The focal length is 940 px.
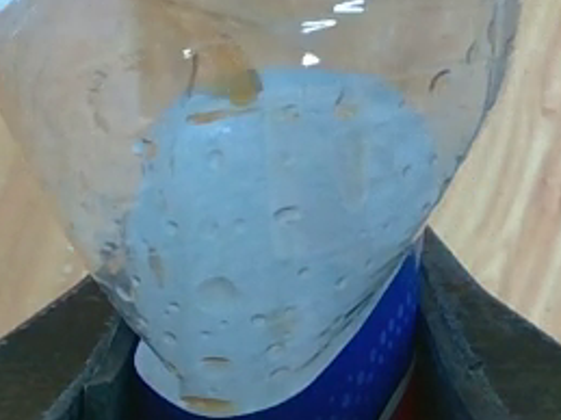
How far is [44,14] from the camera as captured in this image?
0.072 meters

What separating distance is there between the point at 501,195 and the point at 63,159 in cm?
26.3

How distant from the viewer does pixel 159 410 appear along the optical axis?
0.094 metres

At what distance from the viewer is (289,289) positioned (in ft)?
0.249

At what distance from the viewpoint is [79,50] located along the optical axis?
0.070 m

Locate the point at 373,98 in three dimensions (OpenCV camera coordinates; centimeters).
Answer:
(0.7, -0.9, 7.1)

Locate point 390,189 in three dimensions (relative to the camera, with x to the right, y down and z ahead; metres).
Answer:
(0.009, -0.002, 0.075)

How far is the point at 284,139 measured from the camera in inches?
2.74

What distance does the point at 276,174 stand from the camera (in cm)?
7.1

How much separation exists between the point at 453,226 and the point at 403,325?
0.226 meters

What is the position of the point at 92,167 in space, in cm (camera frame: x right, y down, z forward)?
(-1.5, -0.3, 7.3)

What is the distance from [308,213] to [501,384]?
2.5cm

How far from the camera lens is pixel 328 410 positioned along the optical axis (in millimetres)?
85

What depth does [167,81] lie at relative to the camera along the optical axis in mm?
68

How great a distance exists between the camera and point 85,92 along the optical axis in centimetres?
7.1
